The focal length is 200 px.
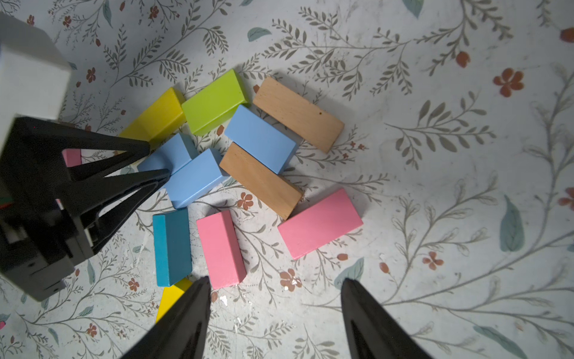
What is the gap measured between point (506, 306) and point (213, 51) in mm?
301

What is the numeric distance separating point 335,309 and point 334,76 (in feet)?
0.59

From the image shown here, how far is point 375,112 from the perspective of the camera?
0.16 meters

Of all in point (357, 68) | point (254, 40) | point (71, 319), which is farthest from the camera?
point (71, 319)

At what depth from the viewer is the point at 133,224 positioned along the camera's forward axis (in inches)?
8.90

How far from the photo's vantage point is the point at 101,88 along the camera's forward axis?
0.787 ft

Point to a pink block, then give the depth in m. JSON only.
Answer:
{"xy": [220, 249], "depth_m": 0.180}

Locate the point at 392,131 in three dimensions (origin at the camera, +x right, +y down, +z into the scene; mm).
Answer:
(88, -32, 155)

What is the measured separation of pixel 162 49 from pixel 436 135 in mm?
269

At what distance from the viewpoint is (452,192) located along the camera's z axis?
144mm

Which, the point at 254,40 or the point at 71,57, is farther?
the point at 71,57

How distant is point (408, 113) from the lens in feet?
0.50

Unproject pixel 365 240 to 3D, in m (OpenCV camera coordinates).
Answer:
(0.070, 0.048, 0.161)

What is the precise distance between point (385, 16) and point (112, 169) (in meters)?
0.25

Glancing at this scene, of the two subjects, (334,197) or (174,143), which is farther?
(174,143)

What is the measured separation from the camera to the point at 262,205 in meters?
0.18

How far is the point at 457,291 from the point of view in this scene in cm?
14.3

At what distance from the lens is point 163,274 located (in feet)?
0.59
